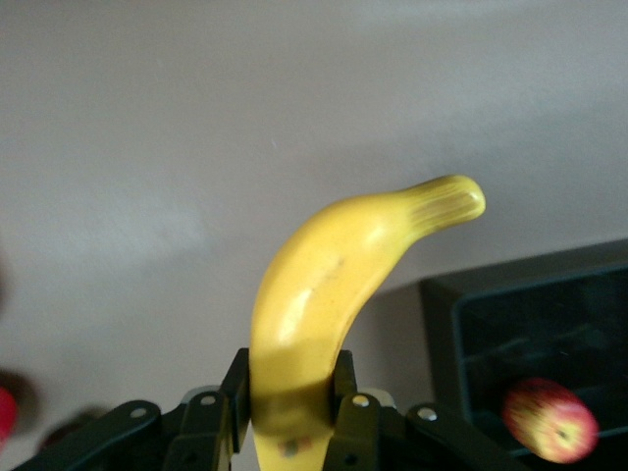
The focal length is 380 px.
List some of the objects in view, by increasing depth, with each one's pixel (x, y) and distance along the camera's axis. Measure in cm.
red yellow apple: [543, 414], 35.9 cm
black plastic bin: [561, 317], 41.2 cm

